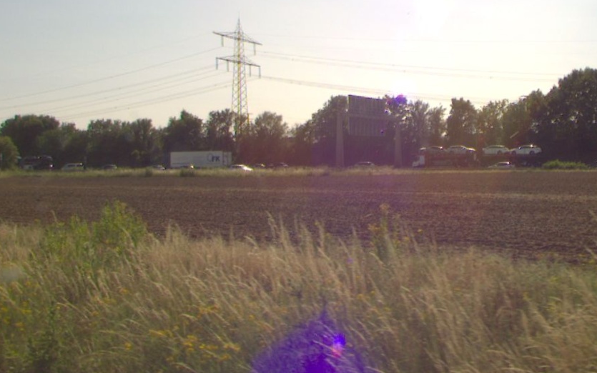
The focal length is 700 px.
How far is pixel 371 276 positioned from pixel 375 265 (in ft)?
0.36

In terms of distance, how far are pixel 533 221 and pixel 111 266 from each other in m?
9.12

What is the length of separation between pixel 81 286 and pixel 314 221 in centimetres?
762

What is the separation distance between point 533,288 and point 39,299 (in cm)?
475

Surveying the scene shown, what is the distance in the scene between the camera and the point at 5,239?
1125 cm

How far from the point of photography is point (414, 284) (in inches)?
246

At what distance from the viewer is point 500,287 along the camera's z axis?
18.4 feet

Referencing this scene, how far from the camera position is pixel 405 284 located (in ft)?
20.2

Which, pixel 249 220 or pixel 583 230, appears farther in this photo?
pixel 249 220

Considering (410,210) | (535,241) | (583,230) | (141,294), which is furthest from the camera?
(410,210)

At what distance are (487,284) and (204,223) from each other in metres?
10.2

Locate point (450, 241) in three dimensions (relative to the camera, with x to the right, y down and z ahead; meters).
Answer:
(2.49, 0.87, 11.29)

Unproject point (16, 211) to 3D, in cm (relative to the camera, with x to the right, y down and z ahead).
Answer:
(-748, 64, 1966)

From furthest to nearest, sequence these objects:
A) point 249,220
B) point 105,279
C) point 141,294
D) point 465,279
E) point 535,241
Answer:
1. point 249,220
2. point 535,241
3. point 105,279
4. point 141,294
5. point 465,279

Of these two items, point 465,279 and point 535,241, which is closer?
point 465,279

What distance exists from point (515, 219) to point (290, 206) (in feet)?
21.5

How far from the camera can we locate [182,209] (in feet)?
60.9

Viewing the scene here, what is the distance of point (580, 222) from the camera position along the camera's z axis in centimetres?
1376

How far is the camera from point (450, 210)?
17.0 meters

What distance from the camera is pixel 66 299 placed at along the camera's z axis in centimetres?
758

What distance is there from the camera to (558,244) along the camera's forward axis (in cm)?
1069

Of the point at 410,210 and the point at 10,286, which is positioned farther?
the point at 410,210

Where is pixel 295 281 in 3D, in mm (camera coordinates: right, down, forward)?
(-13, 749, 5782)
